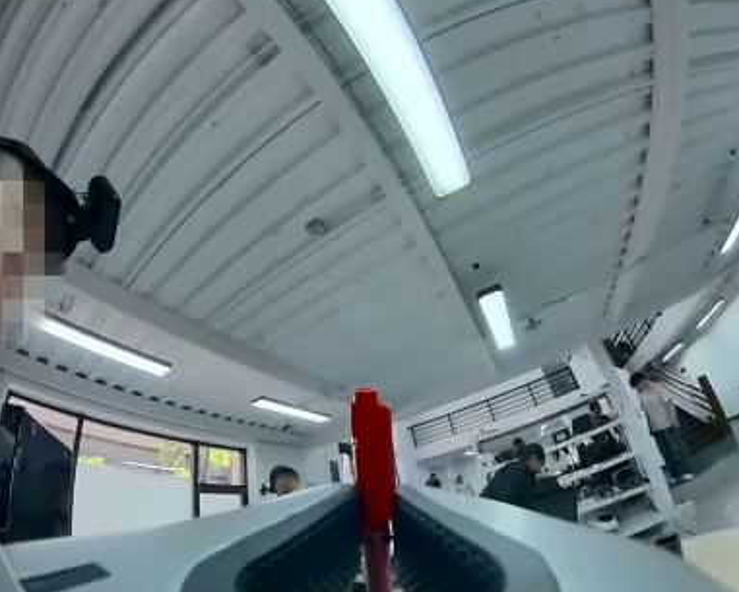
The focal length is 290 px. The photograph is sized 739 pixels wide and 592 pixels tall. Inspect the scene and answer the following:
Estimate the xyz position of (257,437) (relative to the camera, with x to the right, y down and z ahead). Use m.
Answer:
(-1.851, 2.259, 4.244)

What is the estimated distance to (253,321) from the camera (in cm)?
236.3

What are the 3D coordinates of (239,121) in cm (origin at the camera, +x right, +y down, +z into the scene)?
(-61.2, -84.7, 126.9)

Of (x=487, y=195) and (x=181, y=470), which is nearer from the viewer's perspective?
(x=487, y=195)

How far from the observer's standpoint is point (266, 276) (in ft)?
6.698

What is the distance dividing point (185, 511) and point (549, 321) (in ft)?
17.927

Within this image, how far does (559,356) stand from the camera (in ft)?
12.125

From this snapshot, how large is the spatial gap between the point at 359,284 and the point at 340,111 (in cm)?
130.6

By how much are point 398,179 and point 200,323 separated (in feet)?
6.255

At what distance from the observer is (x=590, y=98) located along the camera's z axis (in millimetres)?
1363

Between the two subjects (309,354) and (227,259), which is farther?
(309,354)

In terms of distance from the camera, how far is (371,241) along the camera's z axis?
6.520 feet

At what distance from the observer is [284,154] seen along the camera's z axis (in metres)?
1.442

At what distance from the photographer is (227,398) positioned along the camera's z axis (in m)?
3.370

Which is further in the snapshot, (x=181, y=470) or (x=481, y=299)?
(x=181, y=470)

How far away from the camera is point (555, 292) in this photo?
286.0 cm

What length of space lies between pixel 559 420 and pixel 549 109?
3.589m
